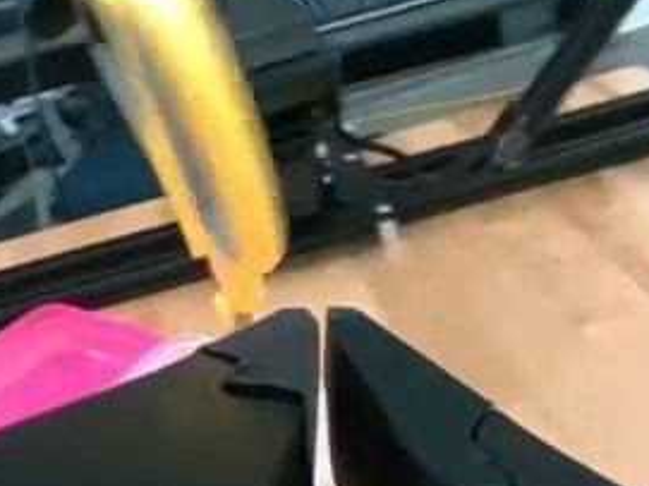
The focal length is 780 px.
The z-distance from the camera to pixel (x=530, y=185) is 587 millimetres.
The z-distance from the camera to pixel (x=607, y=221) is 532 millimetres.
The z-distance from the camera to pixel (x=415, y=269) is 528 millimetres.
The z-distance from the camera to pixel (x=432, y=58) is 847 millimetres.
